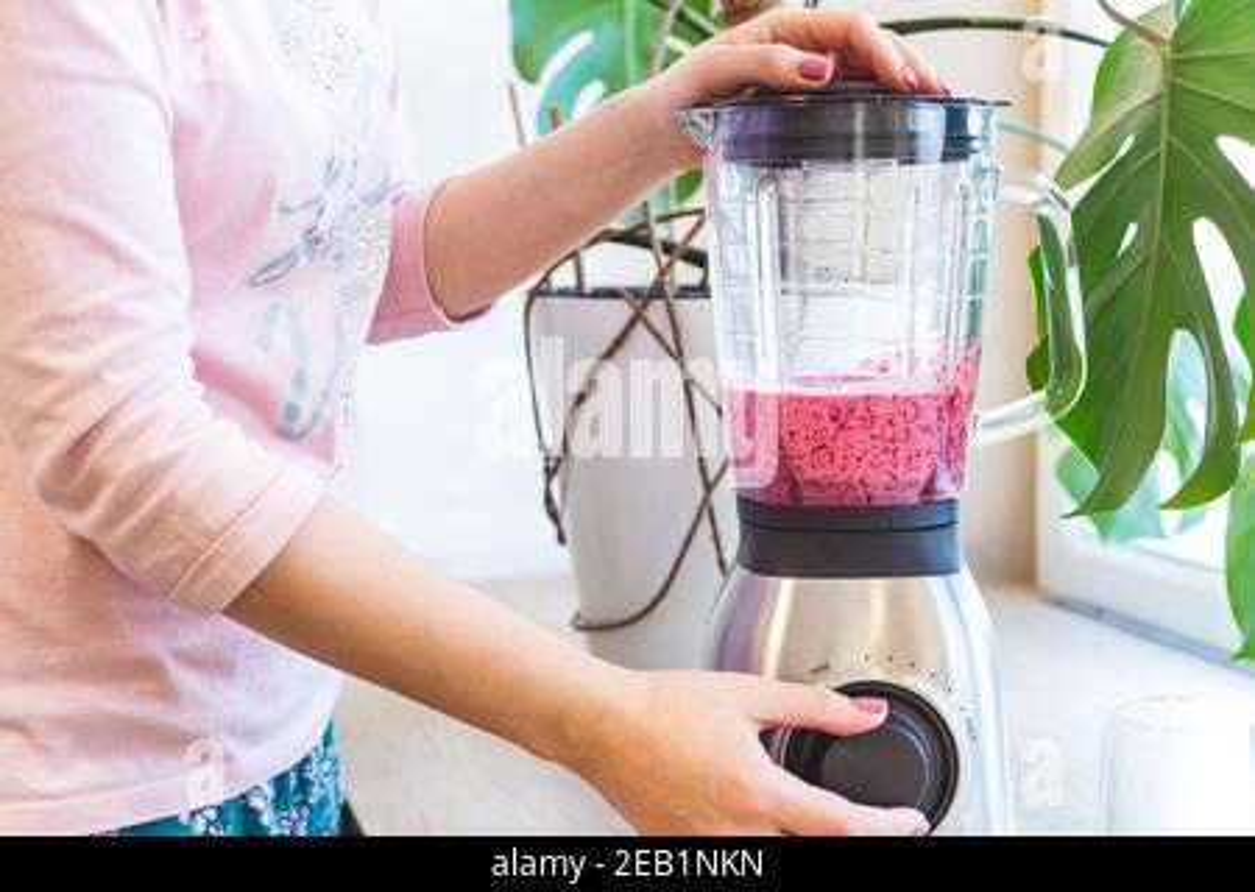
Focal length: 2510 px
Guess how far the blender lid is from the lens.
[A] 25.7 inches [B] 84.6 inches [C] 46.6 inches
[C]
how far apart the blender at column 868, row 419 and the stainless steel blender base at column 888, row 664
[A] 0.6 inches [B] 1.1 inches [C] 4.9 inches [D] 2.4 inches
[C]
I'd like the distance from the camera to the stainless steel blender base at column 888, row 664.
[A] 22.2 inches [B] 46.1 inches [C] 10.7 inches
[B]
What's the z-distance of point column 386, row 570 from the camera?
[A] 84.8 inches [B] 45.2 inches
[B]
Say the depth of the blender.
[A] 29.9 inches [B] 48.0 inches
[B]
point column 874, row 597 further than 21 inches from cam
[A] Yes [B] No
[A]
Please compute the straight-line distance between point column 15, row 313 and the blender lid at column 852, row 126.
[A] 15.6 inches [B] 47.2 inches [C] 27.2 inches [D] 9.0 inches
[A]
